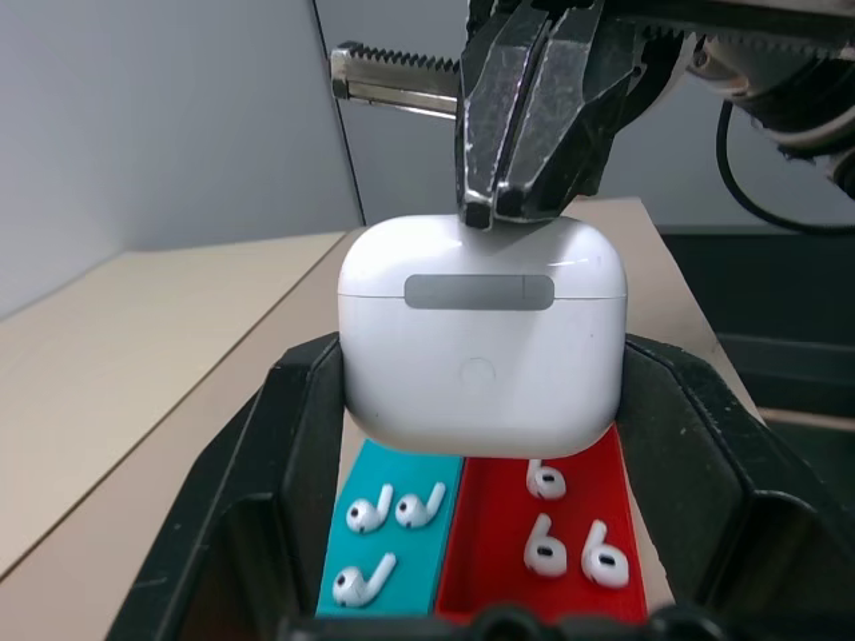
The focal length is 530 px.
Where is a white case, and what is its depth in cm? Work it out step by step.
Position in the image: (481, 347)
Edges: (340, 333), (624, 340)
Span in pixels = √((624 - 340)² + (340 - 333)²) = 284 px
True span ≈ 5.0 cm
Depth = focal length × true span / span in pixels = 530 × 5.0 / 284 = 9.3 cm
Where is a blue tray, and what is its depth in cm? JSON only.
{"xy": [414, 581], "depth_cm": 21.9}
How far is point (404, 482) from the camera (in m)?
0.269
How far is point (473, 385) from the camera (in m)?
0.091
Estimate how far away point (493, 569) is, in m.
0.217
